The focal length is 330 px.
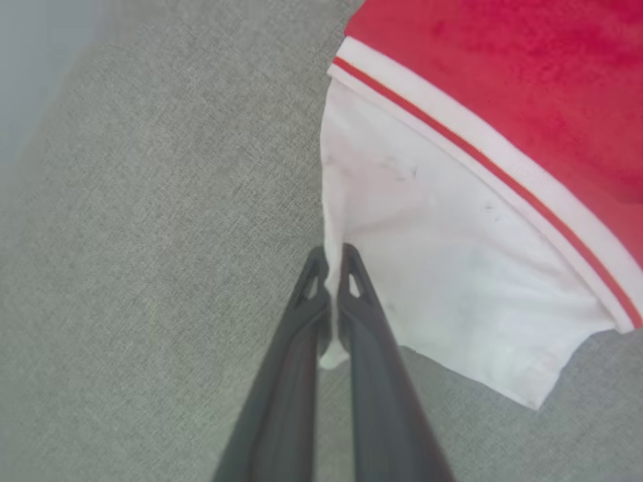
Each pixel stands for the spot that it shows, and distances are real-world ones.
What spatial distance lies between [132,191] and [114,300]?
0.060 m

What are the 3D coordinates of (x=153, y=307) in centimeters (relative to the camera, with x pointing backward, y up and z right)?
(-17.8, -3.4, -8.7)

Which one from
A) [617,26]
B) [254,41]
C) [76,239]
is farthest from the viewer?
[76,239]

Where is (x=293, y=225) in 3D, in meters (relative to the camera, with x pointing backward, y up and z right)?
(-0.152, 0.007, -0.012)

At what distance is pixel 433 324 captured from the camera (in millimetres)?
133

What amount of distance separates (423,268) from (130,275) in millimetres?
152

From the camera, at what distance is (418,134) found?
0.424 ft

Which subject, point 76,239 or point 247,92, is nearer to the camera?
point 247,92

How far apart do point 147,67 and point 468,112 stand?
167mm

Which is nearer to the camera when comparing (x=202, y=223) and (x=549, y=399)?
(x=549, y=399)

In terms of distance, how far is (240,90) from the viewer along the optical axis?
0.519 feet

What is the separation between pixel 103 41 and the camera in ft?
0.630

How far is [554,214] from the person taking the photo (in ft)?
0.373

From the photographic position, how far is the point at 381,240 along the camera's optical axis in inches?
5.24

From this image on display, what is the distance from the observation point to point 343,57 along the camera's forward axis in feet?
0.447

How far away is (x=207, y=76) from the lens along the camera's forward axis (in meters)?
0.165

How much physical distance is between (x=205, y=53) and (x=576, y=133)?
0.173 metres

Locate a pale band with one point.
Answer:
(508,168)
